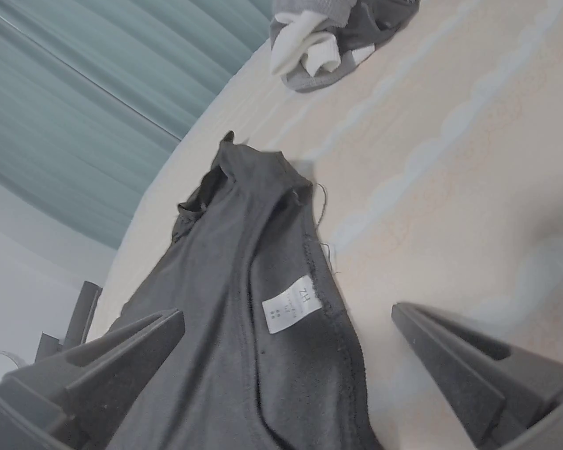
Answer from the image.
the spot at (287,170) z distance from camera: 15.5 cm
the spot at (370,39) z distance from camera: 16.6 cm
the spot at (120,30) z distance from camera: 86.6 cm
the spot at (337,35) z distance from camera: 17.6 cm
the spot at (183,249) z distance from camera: 26.7 cm
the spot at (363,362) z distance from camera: 8.3 cm
